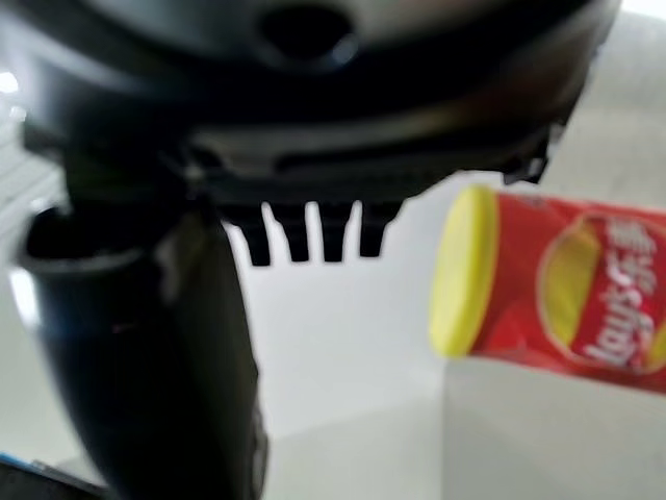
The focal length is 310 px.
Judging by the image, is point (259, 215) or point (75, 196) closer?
point (75, 196)

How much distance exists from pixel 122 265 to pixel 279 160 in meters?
0.037

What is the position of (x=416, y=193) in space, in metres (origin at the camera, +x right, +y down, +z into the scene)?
(0.022, -0.018, 0.082)

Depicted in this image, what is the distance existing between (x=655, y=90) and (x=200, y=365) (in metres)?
0.465

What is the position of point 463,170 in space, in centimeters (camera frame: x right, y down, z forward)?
(3.1, -2.2, 7.5)

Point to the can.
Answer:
[562,286]

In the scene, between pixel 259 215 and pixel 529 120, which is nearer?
pixel 529 120

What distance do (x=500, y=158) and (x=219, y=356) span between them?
8.4 centimetres

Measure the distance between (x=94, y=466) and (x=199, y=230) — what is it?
0.233ft

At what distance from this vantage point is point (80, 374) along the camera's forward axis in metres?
0.066

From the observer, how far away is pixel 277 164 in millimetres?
66

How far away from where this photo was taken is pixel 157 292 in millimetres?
67

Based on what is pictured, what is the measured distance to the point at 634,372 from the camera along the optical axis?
4.20 inches

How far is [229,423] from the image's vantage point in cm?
9.2

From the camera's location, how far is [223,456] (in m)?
0.093

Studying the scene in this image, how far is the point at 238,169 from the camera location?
66 millimetres

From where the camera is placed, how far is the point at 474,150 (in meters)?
0.065
